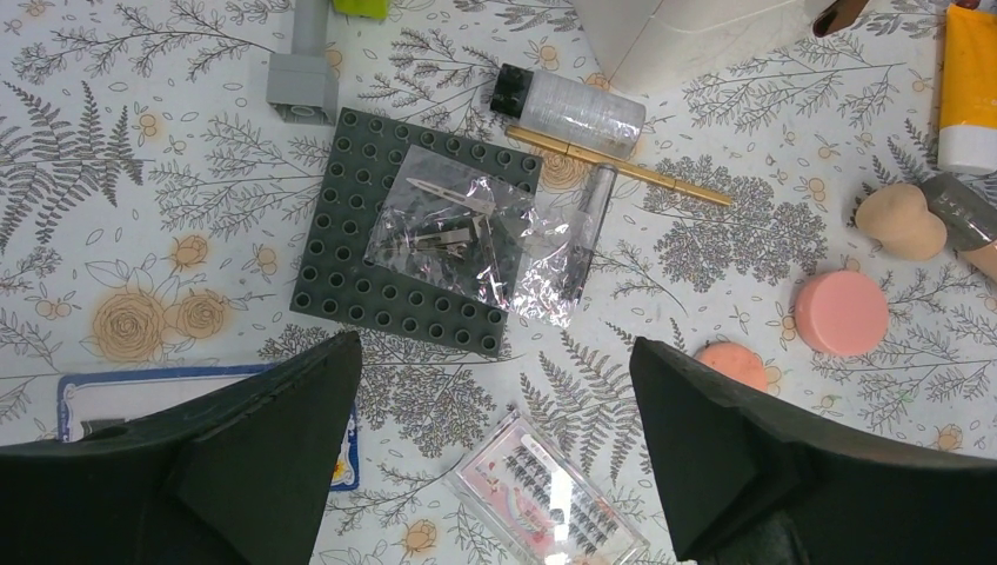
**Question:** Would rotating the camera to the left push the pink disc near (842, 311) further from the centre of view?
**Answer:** yes

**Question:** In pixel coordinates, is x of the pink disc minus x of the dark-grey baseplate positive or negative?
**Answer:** positive

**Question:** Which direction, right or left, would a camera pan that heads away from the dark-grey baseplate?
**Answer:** right

